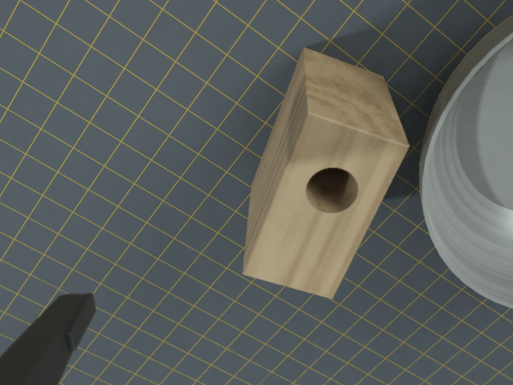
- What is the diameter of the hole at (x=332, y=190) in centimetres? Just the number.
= 1.6
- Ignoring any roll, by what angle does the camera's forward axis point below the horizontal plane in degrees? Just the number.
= 60
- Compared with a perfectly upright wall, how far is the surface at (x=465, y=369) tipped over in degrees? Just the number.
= 90
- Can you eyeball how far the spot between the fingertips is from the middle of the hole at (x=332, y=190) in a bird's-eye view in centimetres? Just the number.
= 0.7
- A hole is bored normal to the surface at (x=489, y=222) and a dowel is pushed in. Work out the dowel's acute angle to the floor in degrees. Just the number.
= 40
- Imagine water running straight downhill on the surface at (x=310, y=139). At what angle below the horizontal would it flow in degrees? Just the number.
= 0
